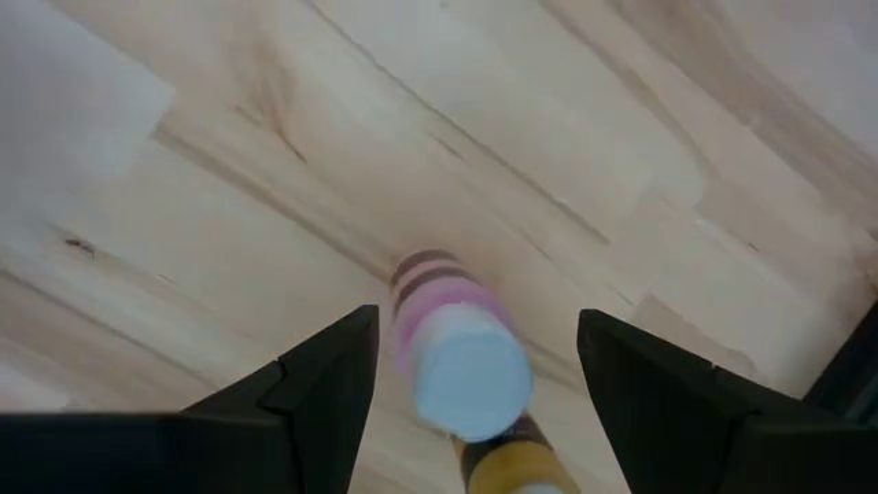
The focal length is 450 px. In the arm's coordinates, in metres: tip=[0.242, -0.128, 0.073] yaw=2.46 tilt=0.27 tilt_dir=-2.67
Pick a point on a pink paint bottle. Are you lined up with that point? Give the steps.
Pink paint bottle: pixel (460, 360)
Spot straight below the gripper: (455, 287)
Gap right in the picture ≈ -0.004 m
Gap up in the picture ≈ -0.013 m
Picture right, in the arm's axes = (cos(yaw), sin(yaw)) = (cos(2.46), sin(2.46)) = (-0.777, 0.630)
Picture up, in the arm's axes = (-sin(yaw), cos(yaw)) = (-0.630, -0.777)
Move = gap right · picture right + gap up · picture up = -0.004 · (-0.777, 0.630) + (-0.013) · (-0.630, -0.777) = (0.011, 0.008) m
Target = tip + move = (0.242, -0.128) + (0.011, 0.008) = (0.253, -0.120) m
Distance to move = √(0.011² + 0.008²) = 0.014 m
Lined up (within 0.02 m)? 0.014 < 0.02, so yes
